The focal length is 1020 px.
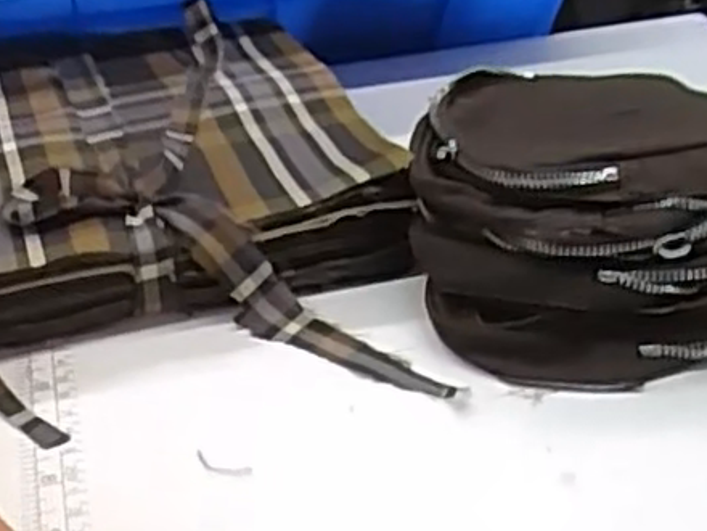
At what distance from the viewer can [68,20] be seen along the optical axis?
552 millimetres

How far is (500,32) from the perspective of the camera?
26.27 inches

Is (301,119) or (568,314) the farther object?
(301,119)

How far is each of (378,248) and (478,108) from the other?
3.47 inches

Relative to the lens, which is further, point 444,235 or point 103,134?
point 103,134

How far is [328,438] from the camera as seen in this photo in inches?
14.44

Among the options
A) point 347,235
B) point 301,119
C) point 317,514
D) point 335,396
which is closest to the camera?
point 317,514

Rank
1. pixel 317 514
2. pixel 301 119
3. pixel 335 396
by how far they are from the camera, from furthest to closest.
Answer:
pixel 301 119 → pixel 335 396 → pixel 317 514

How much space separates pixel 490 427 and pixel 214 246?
0.426ft

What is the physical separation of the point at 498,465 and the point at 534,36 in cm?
39.4

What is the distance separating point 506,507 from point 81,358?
174 mm

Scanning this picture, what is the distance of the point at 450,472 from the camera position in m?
0.355

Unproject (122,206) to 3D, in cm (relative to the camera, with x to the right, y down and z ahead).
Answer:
(-9.5, -2.4, 41.8)

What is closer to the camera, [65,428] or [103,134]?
[65,428]

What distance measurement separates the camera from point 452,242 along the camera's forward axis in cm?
41.5

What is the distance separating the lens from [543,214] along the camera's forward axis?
1.302ft

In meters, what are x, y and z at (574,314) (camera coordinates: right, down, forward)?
(0.083, 0.018, 0.392)

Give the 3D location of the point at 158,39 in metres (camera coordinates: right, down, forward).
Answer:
(-0.109, -0.126, 0.568)

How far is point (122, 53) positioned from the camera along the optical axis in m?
0.559

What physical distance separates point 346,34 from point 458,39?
73 millimetres

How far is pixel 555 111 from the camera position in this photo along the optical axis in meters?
0.474

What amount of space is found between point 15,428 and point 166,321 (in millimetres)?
78

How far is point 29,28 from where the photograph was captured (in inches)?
21.68
